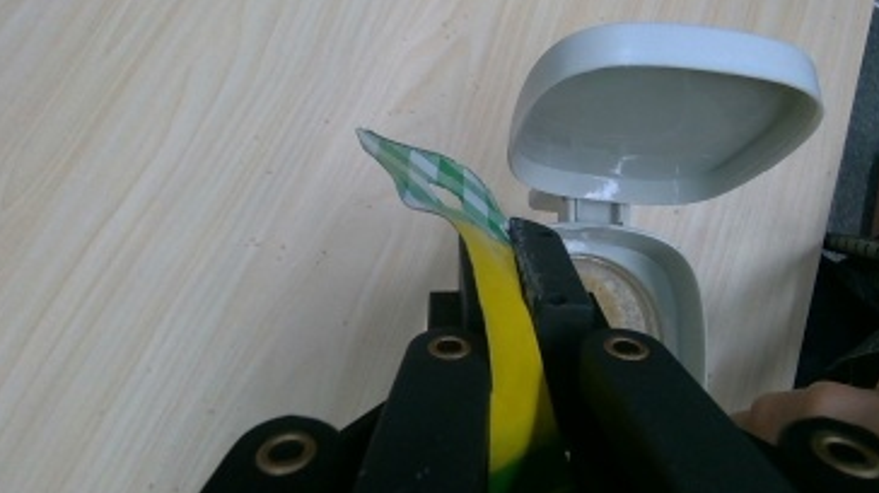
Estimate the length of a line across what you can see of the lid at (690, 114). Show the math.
Real span ≈ 7.2 cm
Edges: (515, 114), (819, 114)
Apparent span = 819 - 515 = 304 px
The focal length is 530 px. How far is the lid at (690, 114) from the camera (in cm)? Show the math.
Depth = focal length * real span / apparent span = 530 * 7.2 / 304 = 12.6 cm
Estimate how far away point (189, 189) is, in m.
0.282
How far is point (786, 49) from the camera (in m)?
0.116
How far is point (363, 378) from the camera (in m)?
0.263
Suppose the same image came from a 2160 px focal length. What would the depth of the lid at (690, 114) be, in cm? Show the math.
Depth = focal length * real span / apparent span = 2160 * 7.2 / 304 = 51.2 cm
